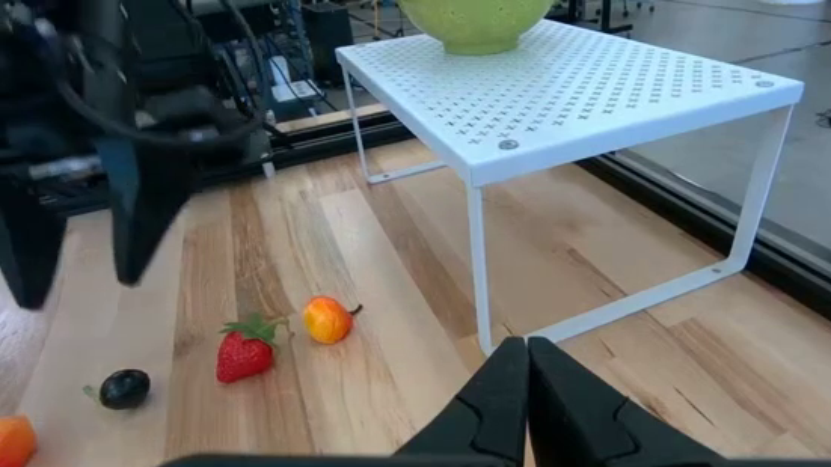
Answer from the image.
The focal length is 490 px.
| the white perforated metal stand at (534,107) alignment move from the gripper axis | Right 2 cm, then up 5 cm. |
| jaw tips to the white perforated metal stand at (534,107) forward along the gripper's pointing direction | 20 cm. |
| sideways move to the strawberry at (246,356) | Left 16 cm. |
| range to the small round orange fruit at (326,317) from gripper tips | 25 cm. |
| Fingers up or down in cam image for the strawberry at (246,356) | Down. |
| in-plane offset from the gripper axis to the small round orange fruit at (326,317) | Left 12 cm, then down 9 cm. |
